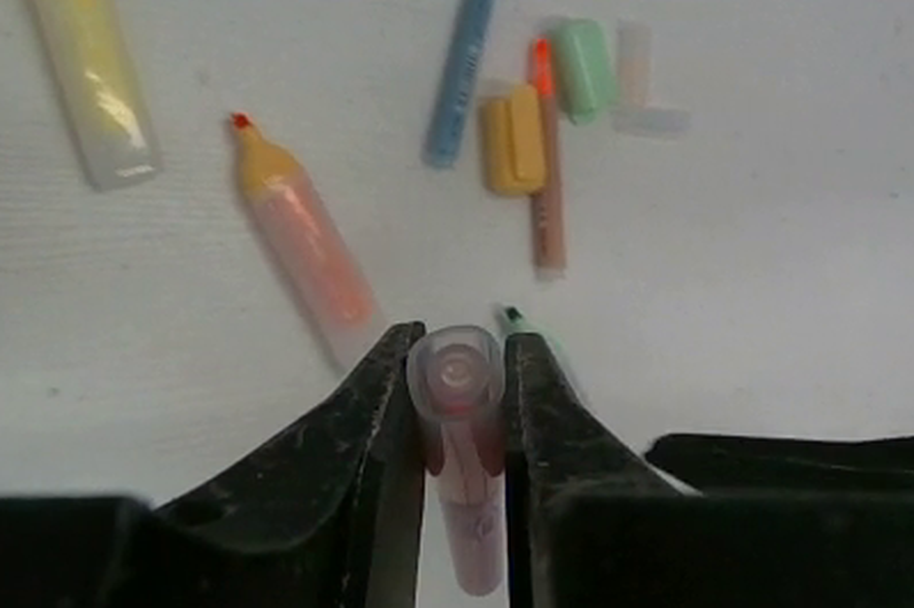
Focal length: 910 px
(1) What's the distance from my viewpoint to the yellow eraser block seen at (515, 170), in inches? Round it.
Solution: ~15 in
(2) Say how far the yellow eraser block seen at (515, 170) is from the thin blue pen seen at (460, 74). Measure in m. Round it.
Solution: ~0.05 m
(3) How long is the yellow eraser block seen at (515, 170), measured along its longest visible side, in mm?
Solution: ~41 mm
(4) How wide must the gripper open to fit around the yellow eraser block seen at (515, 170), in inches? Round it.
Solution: ~1 in
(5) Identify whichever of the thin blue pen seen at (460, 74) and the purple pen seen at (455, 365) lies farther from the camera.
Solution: The thin blue pen
